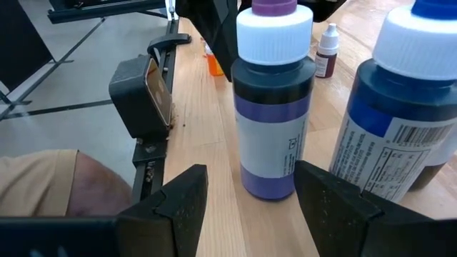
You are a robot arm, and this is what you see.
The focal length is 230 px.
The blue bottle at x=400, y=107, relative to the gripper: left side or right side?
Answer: Right
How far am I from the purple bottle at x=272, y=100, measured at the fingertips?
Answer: Roughly 37 mm
